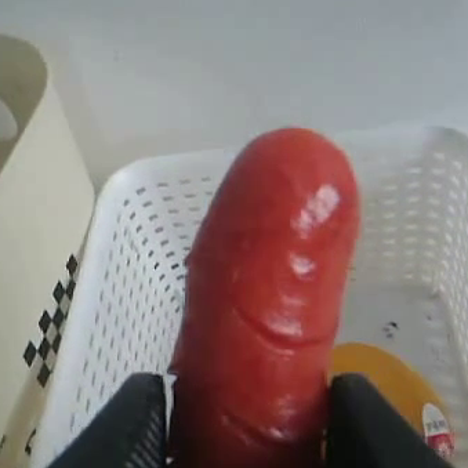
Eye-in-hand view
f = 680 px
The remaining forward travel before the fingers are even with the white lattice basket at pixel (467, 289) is 0.138 meters.
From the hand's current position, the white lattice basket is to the right.
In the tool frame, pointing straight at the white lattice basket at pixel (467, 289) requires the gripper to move down.
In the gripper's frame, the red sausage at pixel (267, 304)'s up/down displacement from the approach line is 0.029 meters up.
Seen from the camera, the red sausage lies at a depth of 0.100 meters.
